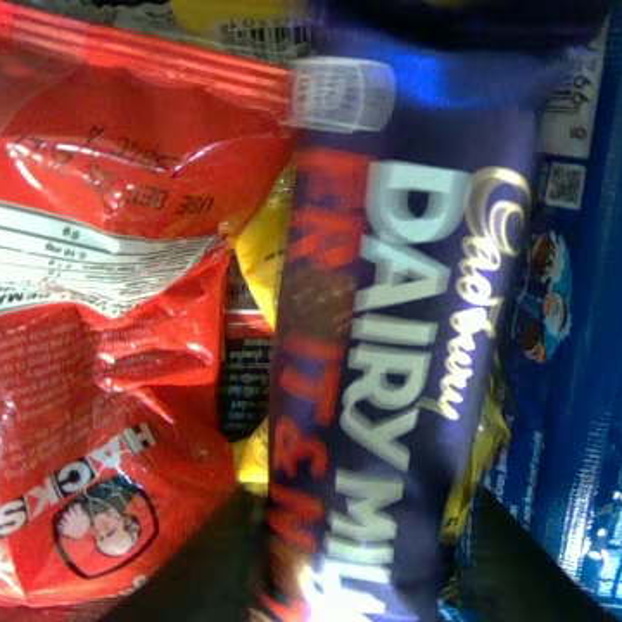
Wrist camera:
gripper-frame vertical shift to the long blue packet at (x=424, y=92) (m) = 0.067 up
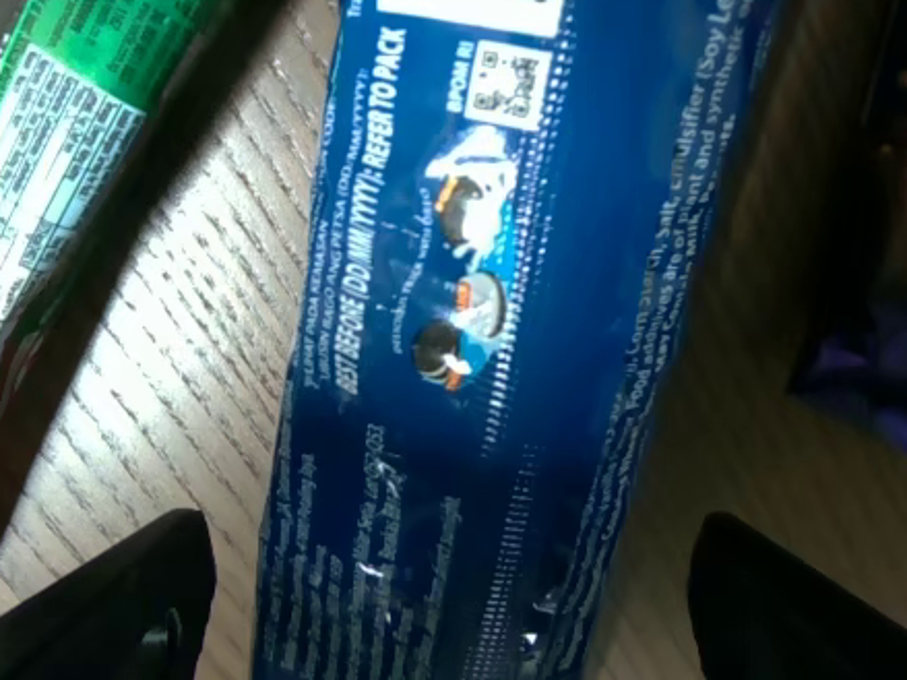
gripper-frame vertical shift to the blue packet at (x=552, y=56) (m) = 0.066 up
